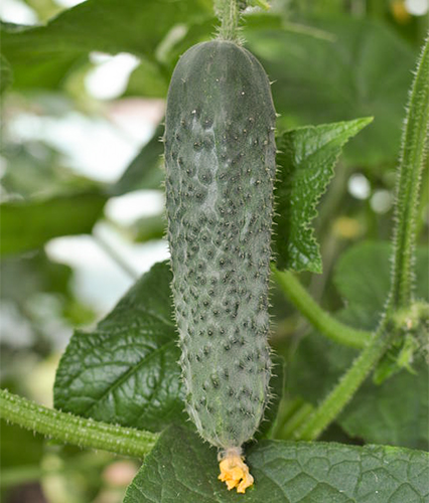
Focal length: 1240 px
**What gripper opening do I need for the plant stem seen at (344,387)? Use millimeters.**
7

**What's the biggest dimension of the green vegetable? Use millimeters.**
122

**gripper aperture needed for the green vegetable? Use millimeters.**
29

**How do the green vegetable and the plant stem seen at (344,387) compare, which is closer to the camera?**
green vegetable

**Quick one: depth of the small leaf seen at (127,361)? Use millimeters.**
441

